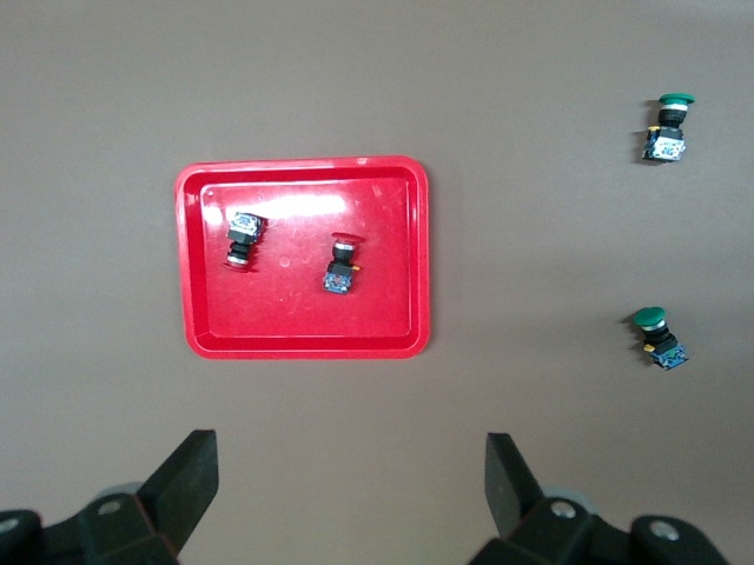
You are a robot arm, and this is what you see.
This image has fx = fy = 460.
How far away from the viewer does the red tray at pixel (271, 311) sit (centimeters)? Roughly 64.3 centimeters from the viewpoint.
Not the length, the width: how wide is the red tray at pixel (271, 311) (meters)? Close to 0.335 meters.
